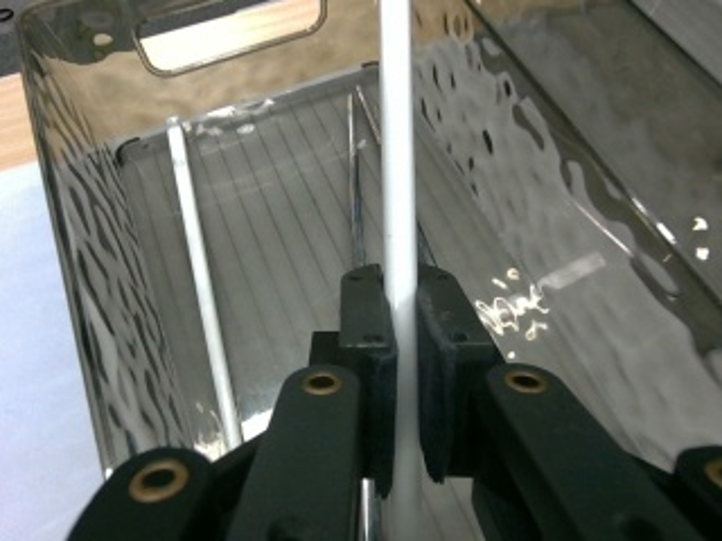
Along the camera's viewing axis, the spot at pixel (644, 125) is 18.9 centimeters out.
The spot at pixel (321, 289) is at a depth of 20.5 centimeters.
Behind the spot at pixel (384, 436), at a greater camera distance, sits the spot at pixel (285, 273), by 12.9 centimeters.
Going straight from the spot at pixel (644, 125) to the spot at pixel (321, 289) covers 14.2 centimeters.
